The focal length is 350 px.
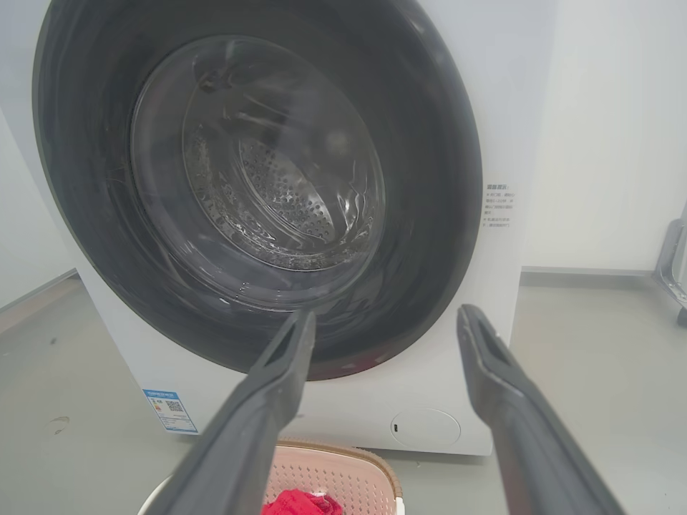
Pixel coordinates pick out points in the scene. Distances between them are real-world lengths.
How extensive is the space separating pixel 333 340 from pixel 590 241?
2.476 feet

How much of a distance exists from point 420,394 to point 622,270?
2.452 ft

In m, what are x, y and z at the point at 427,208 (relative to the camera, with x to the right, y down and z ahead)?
(0.078, -0.046, 0.327)

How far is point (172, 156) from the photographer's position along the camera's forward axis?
0.435 metres

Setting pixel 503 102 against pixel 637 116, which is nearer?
pixel 503 102

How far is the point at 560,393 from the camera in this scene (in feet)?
1.952

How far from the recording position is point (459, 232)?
32.2 cm

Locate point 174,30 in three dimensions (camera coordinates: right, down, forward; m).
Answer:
(-0.148, -0.200, 0.338)

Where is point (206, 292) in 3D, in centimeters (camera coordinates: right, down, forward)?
(-17.7, 4.7, 47.8)

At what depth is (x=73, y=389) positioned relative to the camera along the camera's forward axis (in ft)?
2.443

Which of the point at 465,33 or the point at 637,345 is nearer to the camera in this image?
the point at 465,33

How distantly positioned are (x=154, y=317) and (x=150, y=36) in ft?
0.958

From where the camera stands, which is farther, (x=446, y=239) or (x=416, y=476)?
(x=416, y=476)

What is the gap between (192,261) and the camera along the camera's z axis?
1.565ft

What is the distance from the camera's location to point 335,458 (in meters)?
0.430

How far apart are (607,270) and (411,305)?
77.4cm

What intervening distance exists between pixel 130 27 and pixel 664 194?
100.9cm

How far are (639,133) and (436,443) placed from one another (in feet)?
2.480

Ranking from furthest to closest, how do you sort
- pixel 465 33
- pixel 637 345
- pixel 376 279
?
1. pixel 637 345
2. pixel 376 279
3. pixel 465 33

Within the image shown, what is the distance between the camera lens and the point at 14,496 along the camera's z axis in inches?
21.19

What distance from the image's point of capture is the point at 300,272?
0.499m

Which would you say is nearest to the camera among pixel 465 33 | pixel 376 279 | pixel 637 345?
pixel 465 33

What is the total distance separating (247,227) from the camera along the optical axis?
489mm
